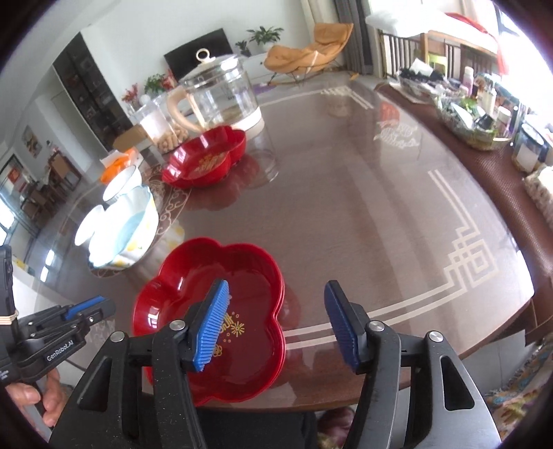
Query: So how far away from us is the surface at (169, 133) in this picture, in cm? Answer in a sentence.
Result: The distance between the lens and the surface at (169, 133) is 48.7cm.
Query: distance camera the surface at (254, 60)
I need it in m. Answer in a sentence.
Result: The surface at (254, 60) appears at a camera distance of 2.030m.
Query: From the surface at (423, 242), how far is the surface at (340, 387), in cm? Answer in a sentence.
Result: Going straight from the surface at (423, 242) to the surface at (340, 387) covers 17.5cm.
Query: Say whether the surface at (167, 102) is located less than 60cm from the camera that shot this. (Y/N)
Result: Y
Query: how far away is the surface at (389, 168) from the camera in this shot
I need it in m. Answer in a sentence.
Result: In this image, the depth of the surface at (389, 168) is roughly 0.273m.
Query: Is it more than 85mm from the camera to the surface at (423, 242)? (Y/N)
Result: Y
